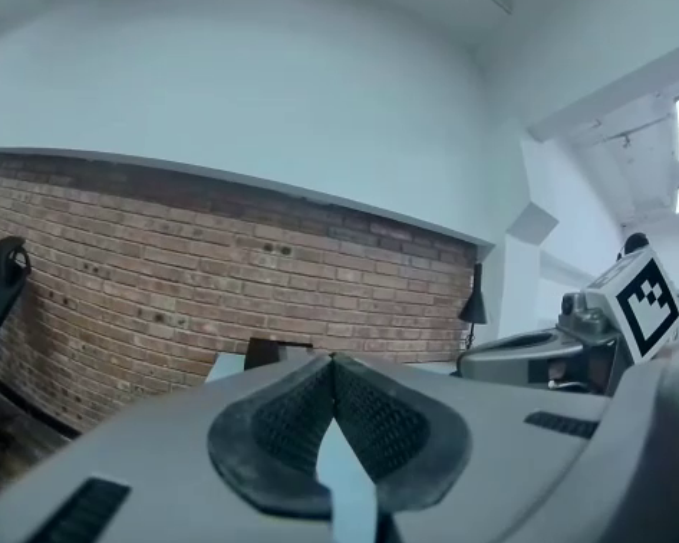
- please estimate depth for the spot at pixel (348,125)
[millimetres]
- 778 mm from the camera.
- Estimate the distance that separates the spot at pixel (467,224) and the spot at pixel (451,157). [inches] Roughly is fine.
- That's roughly 14 in.
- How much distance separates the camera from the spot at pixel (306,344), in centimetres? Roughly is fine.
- It's roughly 88 cm from the lens.
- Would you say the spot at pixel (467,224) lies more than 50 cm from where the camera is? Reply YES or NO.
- YES
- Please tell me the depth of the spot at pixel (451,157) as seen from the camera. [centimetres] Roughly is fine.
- Around 95 cm.
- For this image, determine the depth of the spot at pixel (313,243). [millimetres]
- I'd estimate 886 mm.
